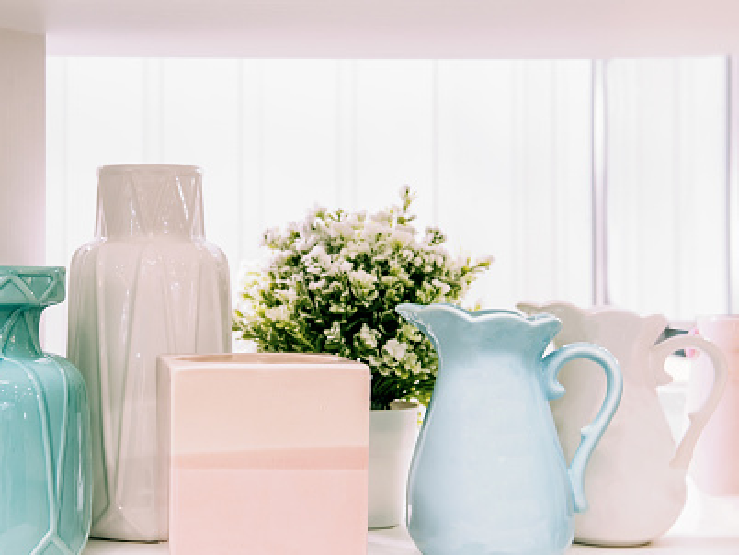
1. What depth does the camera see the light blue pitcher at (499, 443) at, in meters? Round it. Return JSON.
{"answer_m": 1.03}
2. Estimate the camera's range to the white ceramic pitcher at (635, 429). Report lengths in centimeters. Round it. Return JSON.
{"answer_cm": 112}
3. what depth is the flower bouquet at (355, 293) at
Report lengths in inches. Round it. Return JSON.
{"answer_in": 49}
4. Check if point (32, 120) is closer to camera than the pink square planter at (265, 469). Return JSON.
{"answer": false}
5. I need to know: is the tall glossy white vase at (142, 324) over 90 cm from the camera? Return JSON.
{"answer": true}
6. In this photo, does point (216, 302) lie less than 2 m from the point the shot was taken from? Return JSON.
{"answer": true}
